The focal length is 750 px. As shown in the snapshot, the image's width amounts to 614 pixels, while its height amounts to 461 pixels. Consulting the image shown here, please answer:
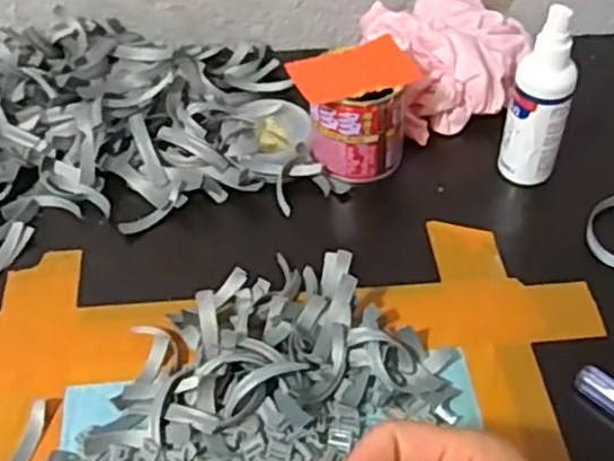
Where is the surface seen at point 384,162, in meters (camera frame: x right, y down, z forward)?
(0.056, -0.047, 0.525)

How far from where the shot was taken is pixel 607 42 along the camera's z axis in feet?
2.16

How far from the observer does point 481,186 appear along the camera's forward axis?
550 mm

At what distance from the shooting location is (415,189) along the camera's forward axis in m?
0.56

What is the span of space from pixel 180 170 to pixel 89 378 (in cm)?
15.9

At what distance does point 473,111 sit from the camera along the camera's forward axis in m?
0.56

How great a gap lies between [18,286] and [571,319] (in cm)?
33.8

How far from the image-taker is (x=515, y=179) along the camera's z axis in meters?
0.53

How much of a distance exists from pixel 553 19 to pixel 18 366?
1.214ft

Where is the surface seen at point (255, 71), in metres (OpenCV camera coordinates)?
(-0.039, -0.129, 0.624)

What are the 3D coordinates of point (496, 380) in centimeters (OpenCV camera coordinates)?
(11.0, 8.6, 42.1)

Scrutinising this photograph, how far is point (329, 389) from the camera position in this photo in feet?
1.33

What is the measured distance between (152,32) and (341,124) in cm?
21.8

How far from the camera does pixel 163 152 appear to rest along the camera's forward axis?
53.5 cm

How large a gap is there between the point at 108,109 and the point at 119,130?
0.63 inches

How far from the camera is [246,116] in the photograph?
22.21 inches

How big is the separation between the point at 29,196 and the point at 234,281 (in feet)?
0.52

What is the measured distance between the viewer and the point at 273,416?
407mm
